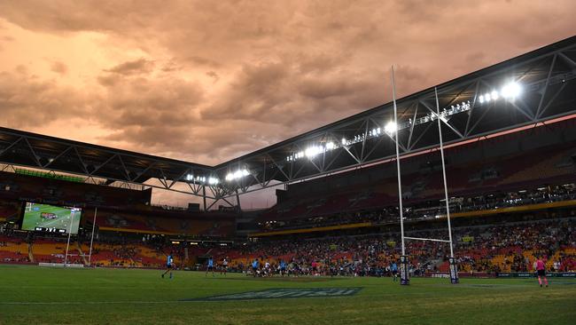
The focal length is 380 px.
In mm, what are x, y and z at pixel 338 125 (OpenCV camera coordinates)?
(6339, -4575, 47406)

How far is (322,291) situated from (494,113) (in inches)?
1475

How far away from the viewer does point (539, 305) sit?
9188mm

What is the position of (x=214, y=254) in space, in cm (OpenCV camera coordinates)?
(-1331, 1650, 6856)

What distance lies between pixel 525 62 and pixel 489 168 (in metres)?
17.6

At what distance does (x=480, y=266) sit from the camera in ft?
111

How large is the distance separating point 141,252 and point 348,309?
58.4m

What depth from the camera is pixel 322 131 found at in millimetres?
49781

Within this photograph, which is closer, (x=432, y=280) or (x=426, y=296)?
(x=426, y=296)

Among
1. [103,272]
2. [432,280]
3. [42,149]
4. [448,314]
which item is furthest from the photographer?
[42,149]

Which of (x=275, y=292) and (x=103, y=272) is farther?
(x=103, y=272)

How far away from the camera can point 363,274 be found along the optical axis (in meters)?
39.8

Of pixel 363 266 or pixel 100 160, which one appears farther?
pixel 100 160

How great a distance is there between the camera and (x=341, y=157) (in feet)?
198

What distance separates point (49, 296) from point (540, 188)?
43.4m

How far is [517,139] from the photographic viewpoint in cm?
4794

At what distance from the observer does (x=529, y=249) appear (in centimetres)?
3434

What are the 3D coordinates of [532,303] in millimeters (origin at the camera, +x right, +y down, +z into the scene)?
(6152, 3539, 9602)

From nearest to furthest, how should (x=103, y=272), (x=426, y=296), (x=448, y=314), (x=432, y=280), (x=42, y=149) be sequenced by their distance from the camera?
(x=448, y=314) < (x=426, y=296) < (x=432, y=280) < (x=103, y=272) < (x=42, y=149)

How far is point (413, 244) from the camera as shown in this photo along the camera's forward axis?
4519 centimetres

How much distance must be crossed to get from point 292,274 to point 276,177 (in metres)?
29.7

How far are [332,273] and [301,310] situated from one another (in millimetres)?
33015

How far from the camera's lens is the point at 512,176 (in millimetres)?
42656
